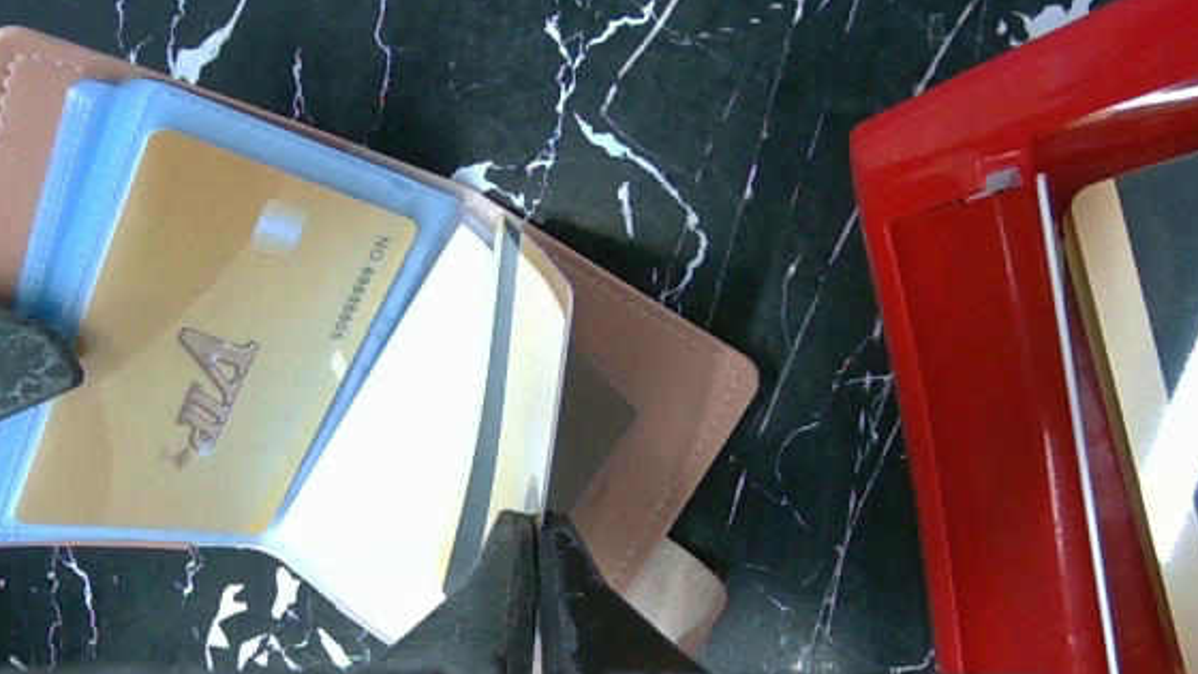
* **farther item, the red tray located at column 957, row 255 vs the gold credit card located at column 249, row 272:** The gold credit card
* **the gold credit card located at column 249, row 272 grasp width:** 5 centimetres
